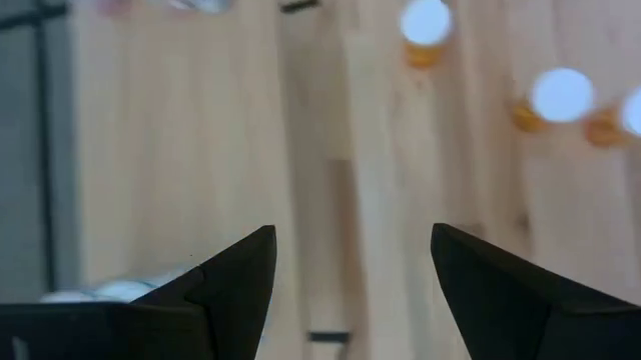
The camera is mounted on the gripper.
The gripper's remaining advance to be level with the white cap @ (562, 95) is 7 in.
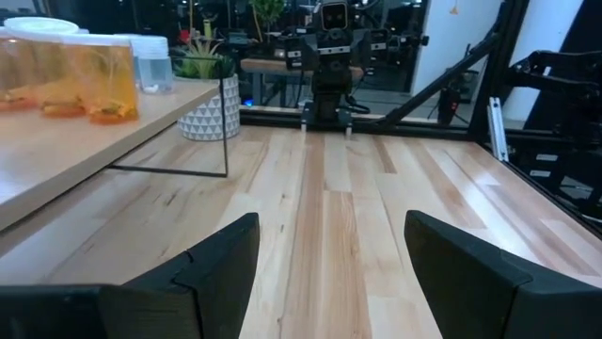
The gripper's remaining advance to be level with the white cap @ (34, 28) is 6 in.
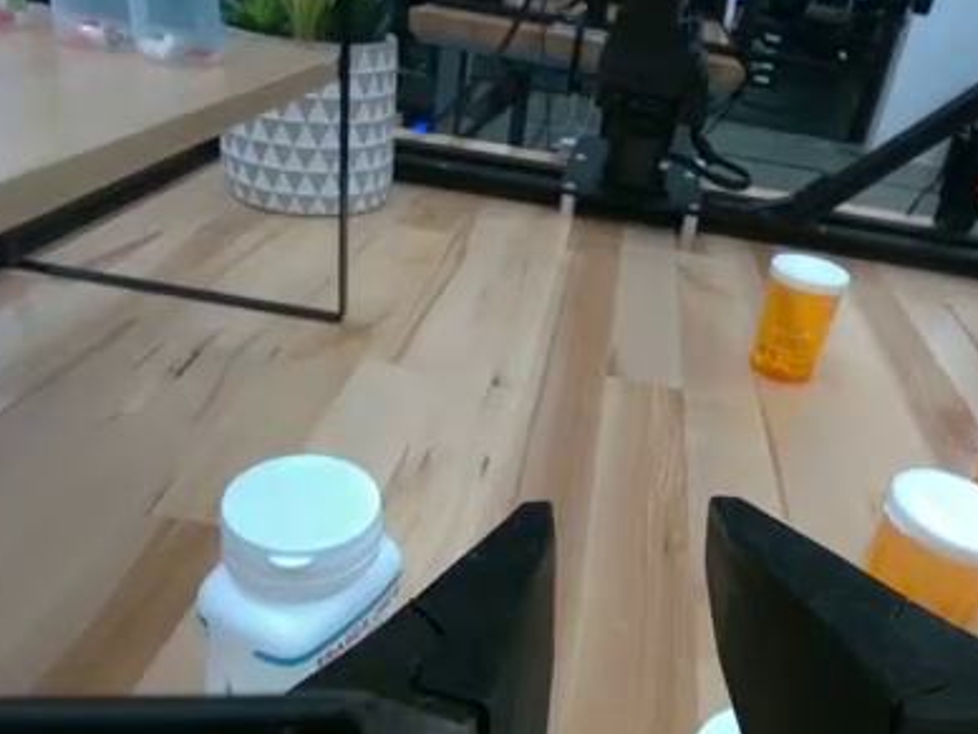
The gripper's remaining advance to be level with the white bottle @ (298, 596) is 3 in.
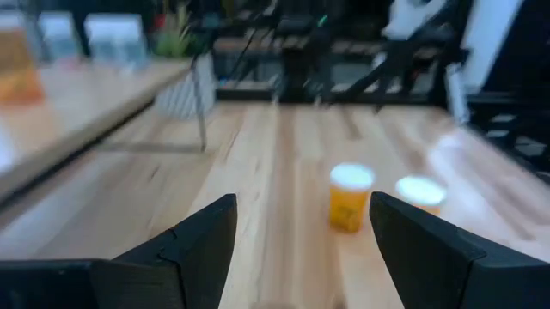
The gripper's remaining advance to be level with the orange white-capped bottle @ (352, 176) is 7 in.
